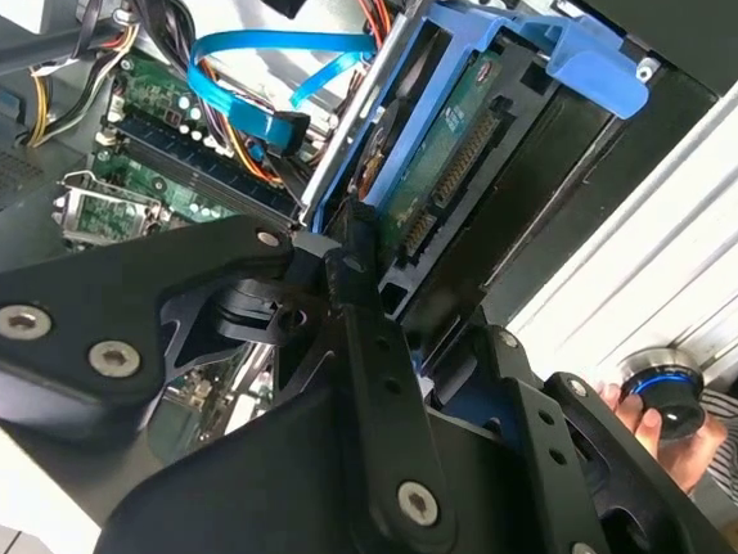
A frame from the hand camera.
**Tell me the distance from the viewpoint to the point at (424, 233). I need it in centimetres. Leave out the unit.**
12.5

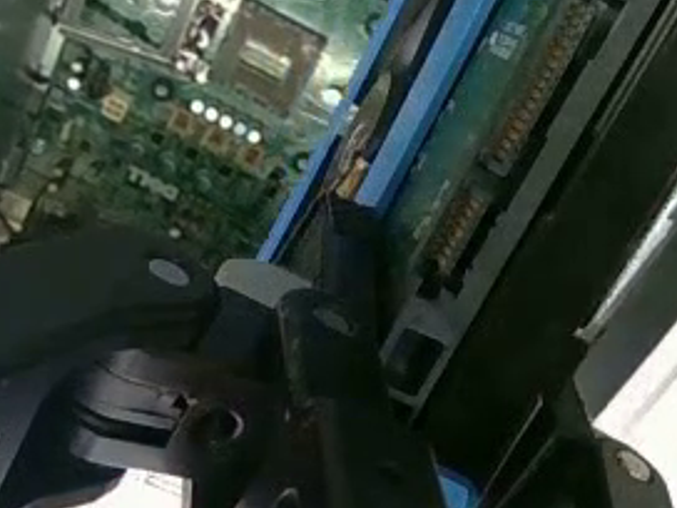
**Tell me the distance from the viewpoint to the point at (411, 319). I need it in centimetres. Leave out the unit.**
12.4

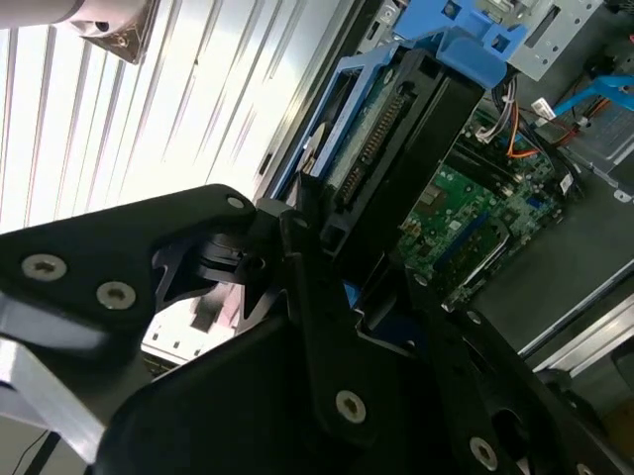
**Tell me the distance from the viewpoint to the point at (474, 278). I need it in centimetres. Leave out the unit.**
56.3

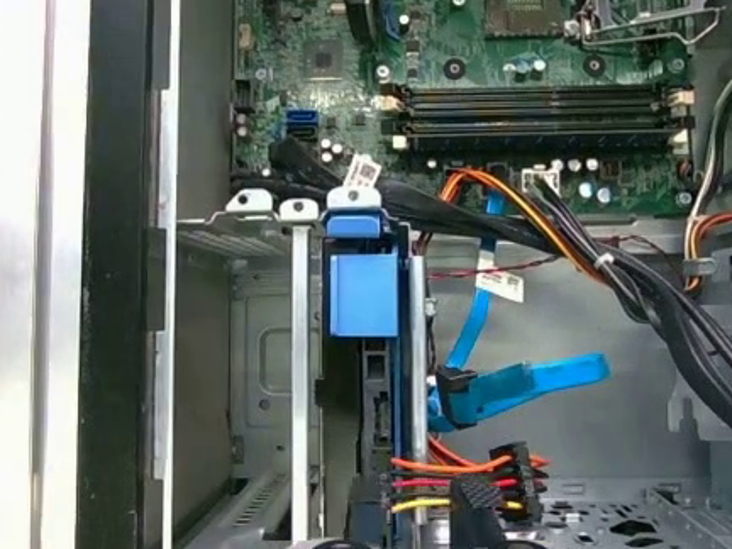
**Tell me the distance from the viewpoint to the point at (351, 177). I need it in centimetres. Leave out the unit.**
28.8

